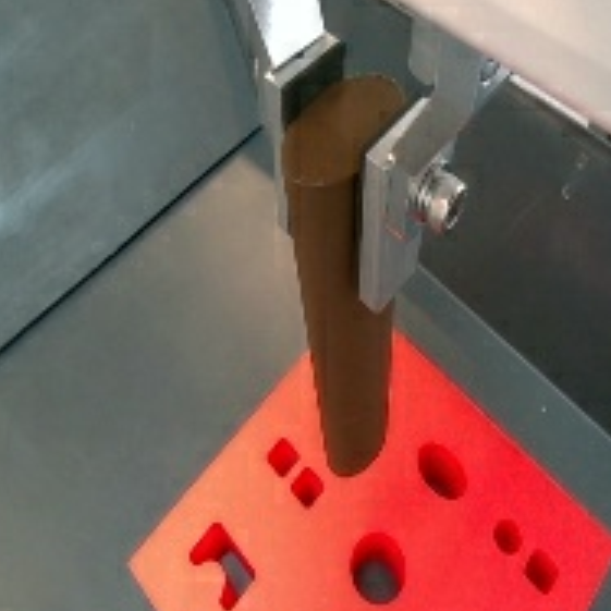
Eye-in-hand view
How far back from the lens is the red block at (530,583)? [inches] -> 12.3 in or so.
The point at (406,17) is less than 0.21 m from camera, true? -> No.
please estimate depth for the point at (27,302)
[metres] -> Roughly 0.479 m.
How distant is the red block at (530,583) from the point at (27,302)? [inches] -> Roughly 18.0 in.
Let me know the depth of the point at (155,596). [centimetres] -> Roughly 32.1 cm from the viewpoint.
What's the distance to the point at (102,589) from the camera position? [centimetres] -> Close to 37.3 cm.
